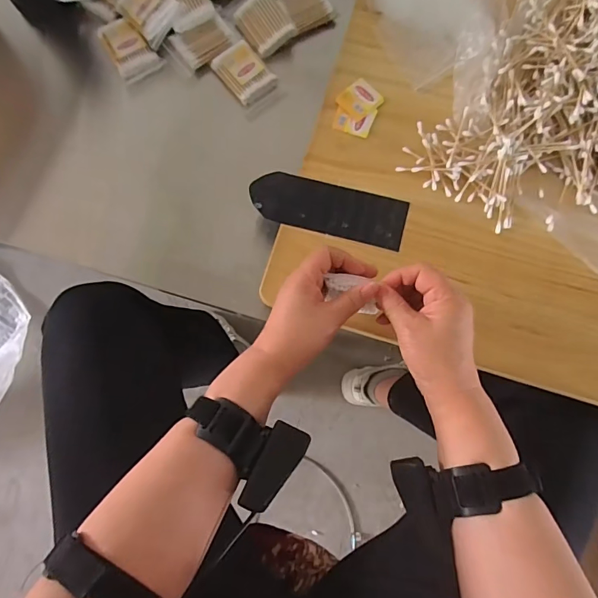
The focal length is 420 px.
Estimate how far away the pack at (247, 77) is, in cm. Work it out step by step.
Opposite edges: (225, 50), (264, 95)
True size ≈ 7.9 cm
Apparent size = √((264 − 225)² + (95 − 50)²) = 60 px
Distance = focal length × true size / apparent size = 420 × 7.9 / 60 = 55.3 cm
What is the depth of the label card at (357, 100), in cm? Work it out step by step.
Opposite edges: (346, 113), (373, 87)
True size ≈ 4.5 cm
Apparent size = √((373 − 346)² + (113 − 87)²) = 37 px
Distance = focal length × true size / apparent size = 420 × 4.5 / 37 = 51.1 cm
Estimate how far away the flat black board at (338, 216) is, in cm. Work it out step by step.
Opposite edges: (248, 190), (404, 227)
True size ≈ 18.5 cm
Apparent size = √((404 − 248)² + (227 − 190)²) = 160 px
Distance = focal length × true size / apparent size = 420 × 18.5 / 160 = 48.6 cm
